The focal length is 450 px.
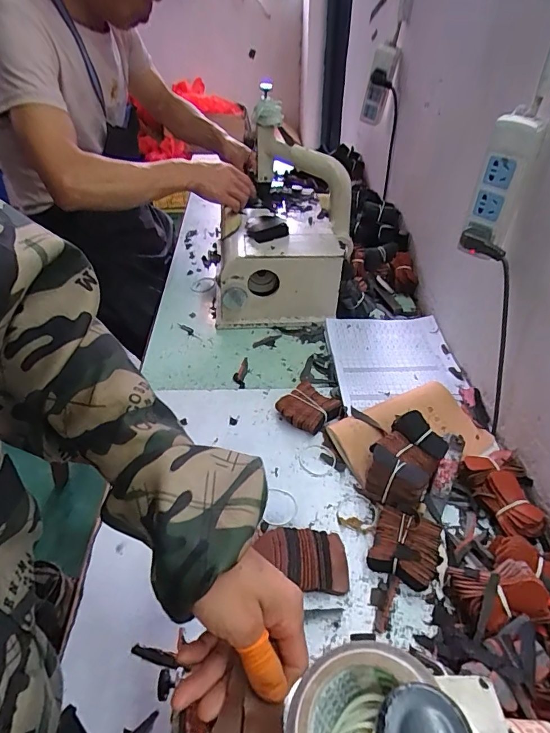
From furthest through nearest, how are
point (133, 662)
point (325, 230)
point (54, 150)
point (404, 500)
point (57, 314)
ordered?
1. point (325, 230)
2. point (54, 150)
3. point (404, 500)
4. point (133, 662)
5. point (57, 314)

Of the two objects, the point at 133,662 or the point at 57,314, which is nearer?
the point at 57,314

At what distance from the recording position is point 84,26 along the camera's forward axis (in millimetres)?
741

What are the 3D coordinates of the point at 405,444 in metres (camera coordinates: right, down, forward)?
(0.165, 0.099, 0.562)

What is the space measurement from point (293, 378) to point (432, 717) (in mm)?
650

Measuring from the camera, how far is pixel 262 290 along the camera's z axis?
844mm

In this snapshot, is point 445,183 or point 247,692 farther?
point 445,183

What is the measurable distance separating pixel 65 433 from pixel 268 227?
598 millimetres

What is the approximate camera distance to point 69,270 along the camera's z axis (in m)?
0.324

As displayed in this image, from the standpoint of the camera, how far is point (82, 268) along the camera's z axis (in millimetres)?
327

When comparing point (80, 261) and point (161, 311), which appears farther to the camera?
point (161, 311)

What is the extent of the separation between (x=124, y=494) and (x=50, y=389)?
95 millimetres

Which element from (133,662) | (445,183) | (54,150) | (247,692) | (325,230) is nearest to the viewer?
(247,692)

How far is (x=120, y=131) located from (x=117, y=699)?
3.031 ft

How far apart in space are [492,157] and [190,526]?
1.720 feet

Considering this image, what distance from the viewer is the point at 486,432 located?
0.634m

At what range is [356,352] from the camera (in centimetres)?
78.9

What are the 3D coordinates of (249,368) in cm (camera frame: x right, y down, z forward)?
(-4.4, 0.3, 76.9)

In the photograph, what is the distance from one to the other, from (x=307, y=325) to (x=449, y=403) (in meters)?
0.308

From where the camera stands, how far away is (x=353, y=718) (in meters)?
0.145

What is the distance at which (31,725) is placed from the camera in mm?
321

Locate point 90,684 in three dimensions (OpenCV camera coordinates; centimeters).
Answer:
(-17.4, 30.1, 42.2)

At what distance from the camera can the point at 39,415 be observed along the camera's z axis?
343 millimetres
